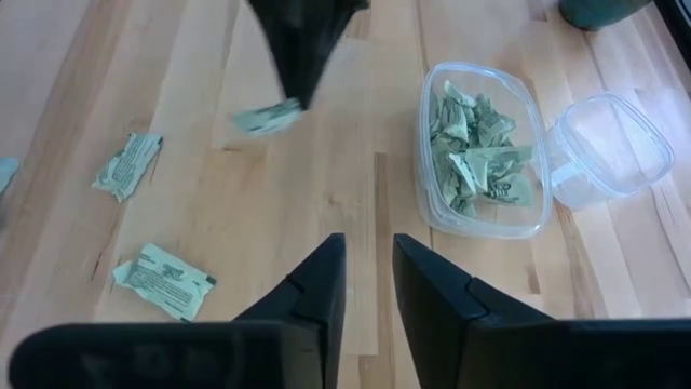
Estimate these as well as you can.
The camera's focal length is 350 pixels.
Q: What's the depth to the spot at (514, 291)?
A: Approx. 26.8 cm.
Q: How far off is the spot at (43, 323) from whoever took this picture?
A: Approx. 20.5 cm.
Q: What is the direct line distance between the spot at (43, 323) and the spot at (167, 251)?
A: Approx. 7.6 cm.
